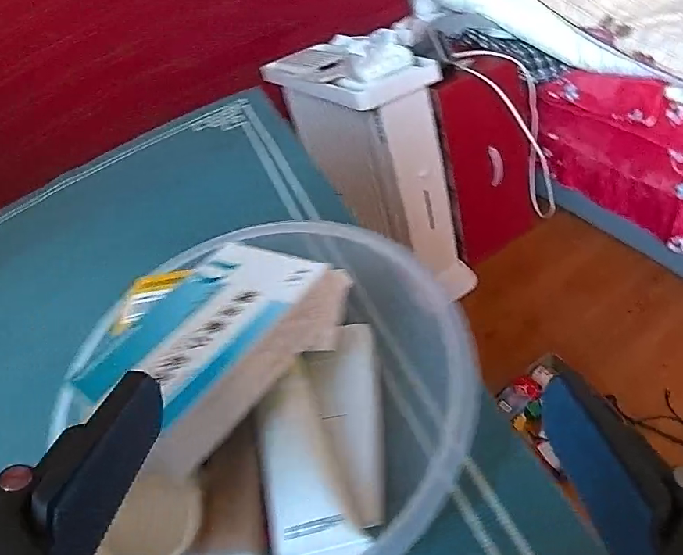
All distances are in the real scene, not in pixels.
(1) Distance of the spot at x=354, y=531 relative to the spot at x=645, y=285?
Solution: 118.0 centimetres.
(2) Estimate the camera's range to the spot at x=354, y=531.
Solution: 16.6 centimetres.
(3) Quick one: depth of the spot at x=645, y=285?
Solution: 105.8 centimetres.
